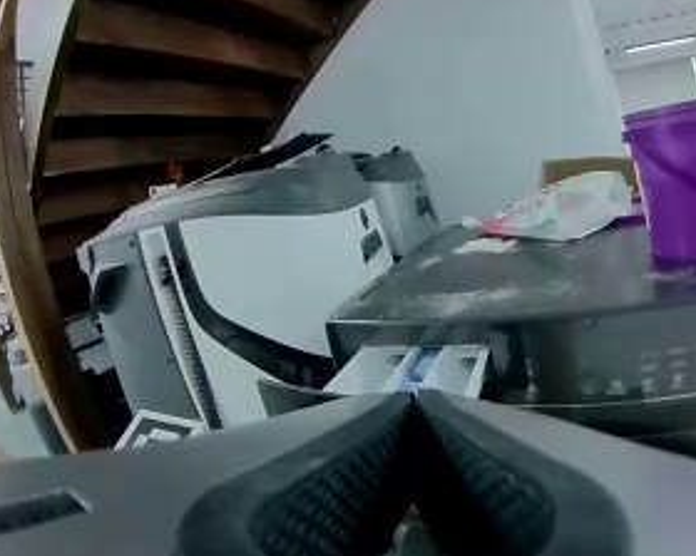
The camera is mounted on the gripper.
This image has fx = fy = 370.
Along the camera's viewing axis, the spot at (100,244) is 31 in out.
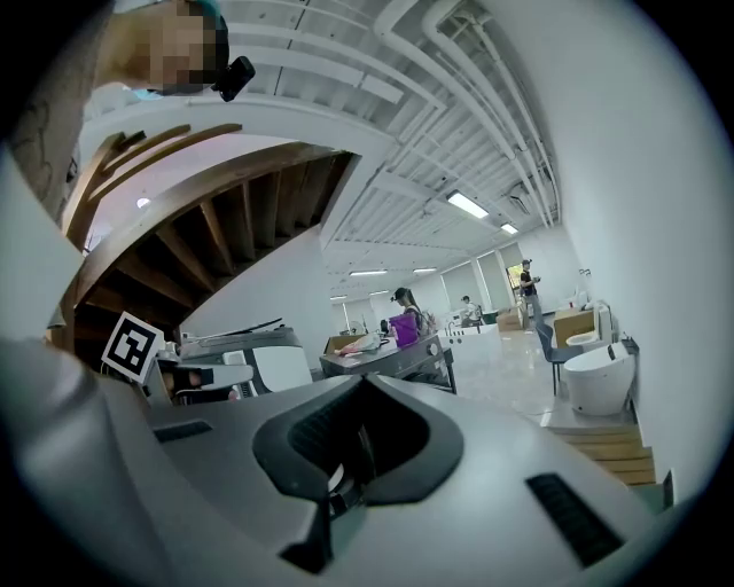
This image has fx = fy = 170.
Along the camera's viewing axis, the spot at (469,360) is 116 in out.
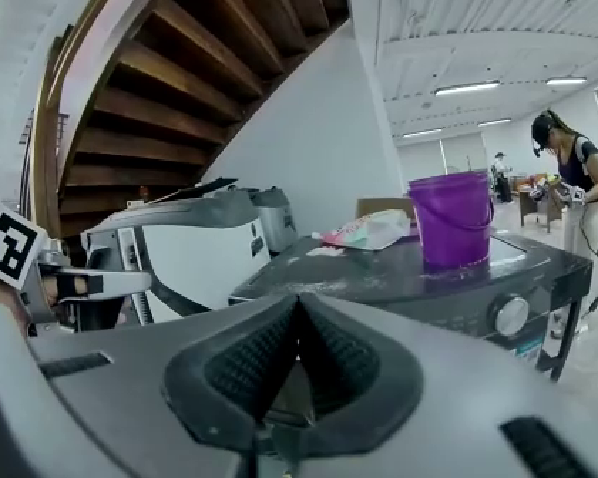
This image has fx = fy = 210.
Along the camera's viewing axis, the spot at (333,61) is 54 in out.
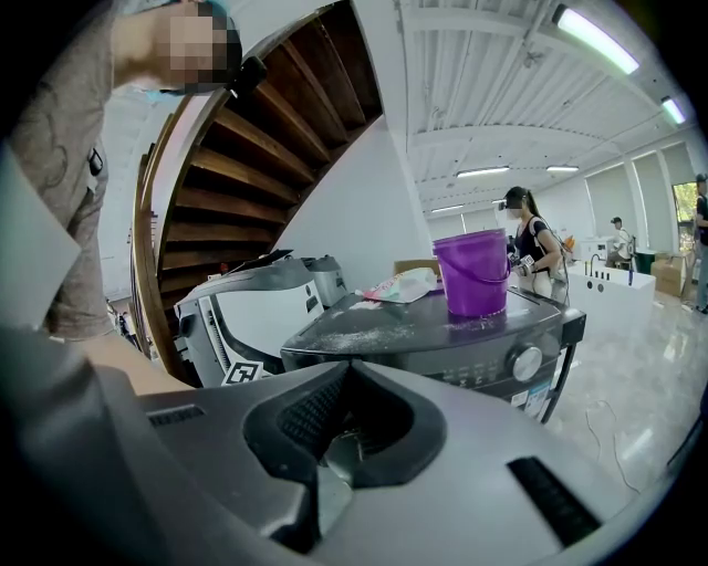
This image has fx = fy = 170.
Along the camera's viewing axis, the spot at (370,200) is 61 in out.
